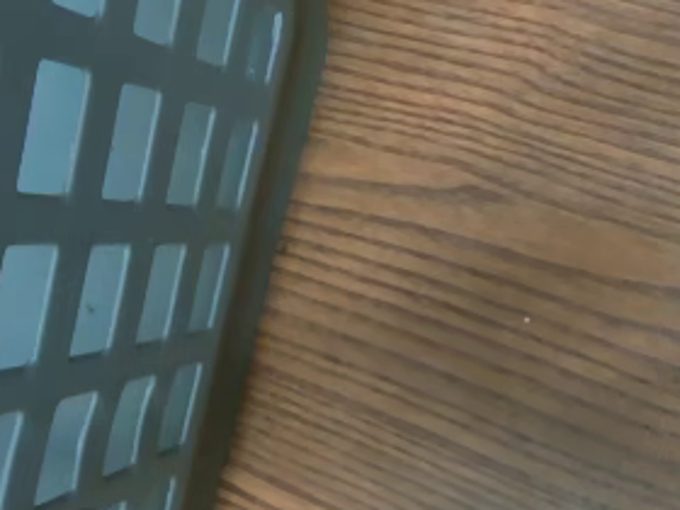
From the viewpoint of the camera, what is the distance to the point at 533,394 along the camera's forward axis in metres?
0.24

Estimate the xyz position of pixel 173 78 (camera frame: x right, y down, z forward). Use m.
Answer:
(-0.037, -0.041, 0.195)

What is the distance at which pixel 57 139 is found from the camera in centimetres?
16.9

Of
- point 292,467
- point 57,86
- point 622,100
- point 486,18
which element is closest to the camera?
point 57,86

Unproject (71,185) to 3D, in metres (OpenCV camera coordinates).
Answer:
(-0.053, -0.014, 0.175)

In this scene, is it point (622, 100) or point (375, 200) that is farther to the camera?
point (375, 200)

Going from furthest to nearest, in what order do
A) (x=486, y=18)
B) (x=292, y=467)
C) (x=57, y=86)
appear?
(x=292, y=467) > (x=486, y=18) > (x=57, y=86)

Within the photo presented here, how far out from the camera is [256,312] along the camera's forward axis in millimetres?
286

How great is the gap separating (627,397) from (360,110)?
0.13 metres

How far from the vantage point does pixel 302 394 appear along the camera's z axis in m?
0.28

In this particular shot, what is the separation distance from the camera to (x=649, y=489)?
22.4 centimetres

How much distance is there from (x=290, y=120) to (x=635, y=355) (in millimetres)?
137

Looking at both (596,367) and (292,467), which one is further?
(292,467)

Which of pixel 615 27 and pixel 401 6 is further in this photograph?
pixel 401 6

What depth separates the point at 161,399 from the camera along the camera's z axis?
229 mm

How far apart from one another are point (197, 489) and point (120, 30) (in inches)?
6.23

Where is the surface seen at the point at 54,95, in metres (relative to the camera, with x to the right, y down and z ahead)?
(-0.053, -0.030, 0.165)

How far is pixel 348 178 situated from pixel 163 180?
8.6 centimetres

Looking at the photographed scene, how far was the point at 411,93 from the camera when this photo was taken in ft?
0.87

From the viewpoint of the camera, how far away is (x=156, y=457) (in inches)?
9.26

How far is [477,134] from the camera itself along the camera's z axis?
253 millimetres

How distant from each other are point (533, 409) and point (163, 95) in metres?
0.14
